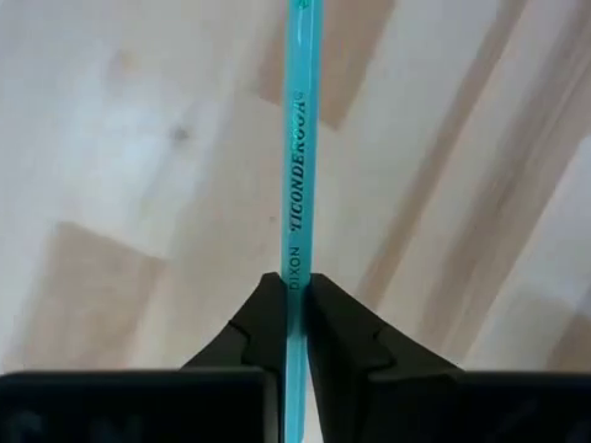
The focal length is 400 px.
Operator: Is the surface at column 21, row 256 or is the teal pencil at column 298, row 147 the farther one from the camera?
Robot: surface at column 21, row 256
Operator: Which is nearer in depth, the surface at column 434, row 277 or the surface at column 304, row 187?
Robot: surface at column 304, row 187
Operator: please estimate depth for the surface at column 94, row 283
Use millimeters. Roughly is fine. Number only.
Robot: 157
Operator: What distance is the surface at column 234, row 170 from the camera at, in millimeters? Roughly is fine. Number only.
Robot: 155
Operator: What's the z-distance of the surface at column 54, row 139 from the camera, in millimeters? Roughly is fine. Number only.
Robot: 148
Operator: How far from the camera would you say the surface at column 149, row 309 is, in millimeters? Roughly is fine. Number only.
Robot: 160
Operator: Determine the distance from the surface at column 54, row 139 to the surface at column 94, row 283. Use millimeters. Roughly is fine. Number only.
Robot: 59
